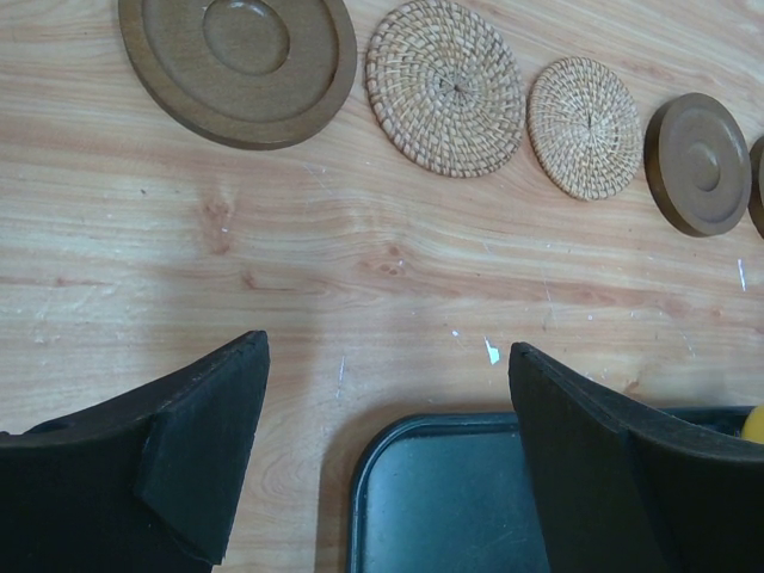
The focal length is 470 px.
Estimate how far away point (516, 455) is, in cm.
27.3
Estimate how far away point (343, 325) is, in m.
0.240
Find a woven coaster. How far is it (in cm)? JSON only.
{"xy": [444, 82], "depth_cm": 26.9}
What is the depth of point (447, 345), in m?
0.262
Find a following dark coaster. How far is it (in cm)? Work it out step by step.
Location: (696, 152)
Endpoints: (680, 97), (714, 234)
Size in pixels = sqrt((714 - 680)**2 + (234 - 97)**2) = 141 px
True size ~ 10.6 cm
Distance from the camera = focal length * true size / size in pixels = 470 * 10.6 / 141 = 35.3 cm
